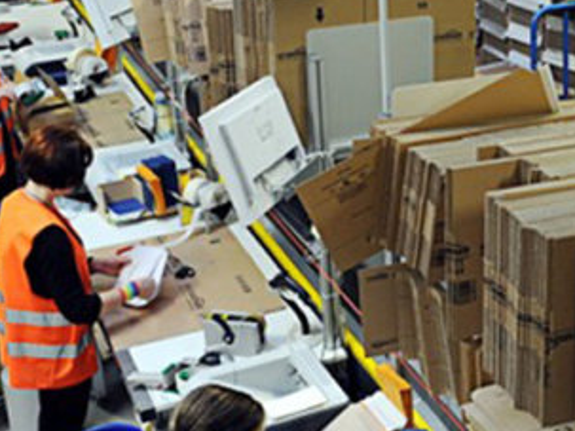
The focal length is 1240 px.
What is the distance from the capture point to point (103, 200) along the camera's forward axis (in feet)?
20.1

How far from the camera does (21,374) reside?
15.8ft

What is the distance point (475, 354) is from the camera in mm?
3150

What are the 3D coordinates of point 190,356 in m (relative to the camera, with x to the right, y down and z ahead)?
(-0.34, 0.51, 4.63)

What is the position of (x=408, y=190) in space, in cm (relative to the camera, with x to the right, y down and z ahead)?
(32, -6, 327)

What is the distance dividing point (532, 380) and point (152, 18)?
13.7 ft

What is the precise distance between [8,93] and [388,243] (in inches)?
143

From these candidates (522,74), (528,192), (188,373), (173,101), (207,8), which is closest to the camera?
(528,192)

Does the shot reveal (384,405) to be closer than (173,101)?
Yes

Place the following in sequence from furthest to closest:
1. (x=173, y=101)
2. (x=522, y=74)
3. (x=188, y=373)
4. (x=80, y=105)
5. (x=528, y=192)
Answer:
(x=80, y=105) > (x=173, y=101) > (x=188, y=373) > (x=522, y=74) > (x=528, y=192)

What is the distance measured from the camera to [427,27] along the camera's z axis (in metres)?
4.87

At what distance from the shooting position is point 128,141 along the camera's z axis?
7.18 meters

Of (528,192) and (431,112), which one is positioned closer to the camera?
(528,192)

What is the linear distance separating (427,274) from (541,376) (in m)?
0.57

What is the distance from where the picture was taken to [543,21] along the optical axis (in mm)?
7424

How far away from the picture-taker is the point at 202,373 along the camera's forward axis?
4381 mm

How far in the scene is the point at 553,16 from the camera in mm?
7364

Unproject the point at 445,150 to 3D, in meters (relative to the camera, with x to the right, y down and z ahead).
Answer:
(0.41, -0.17, 3.23)

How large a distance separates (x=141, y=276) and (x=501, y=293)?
8.47 feet

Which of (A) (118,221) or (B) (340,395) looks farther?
(A) (118,221)

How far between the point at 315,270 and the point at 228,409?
1511 mm

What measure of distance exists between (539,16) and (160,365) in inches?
131

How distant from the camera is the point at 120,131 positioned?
735cm
